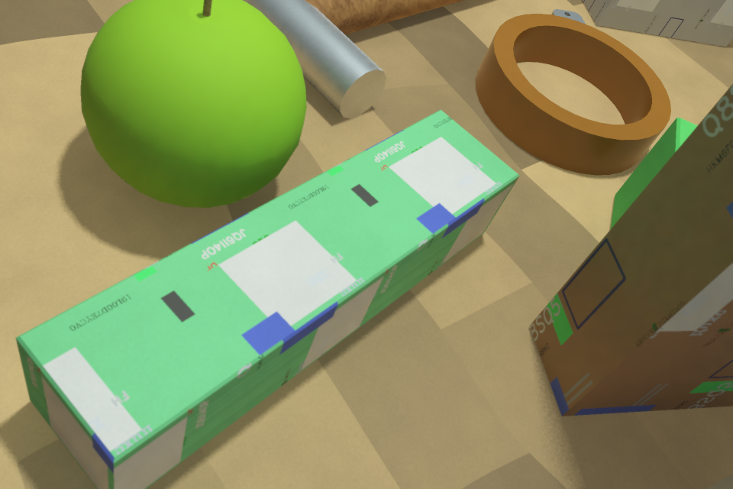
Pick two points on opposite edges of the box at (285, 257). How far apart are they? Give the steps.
Physical size ≈ 17.7 cm
Edges: (55, 432), (460, 126)
Apparent size = sqrt((460 - 55)^2 + (432 - 126)^2) = 508 px
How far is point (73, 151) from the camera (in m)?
0.264
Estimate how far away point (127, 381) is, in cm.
17.5
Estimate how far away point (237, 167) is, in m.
0.226
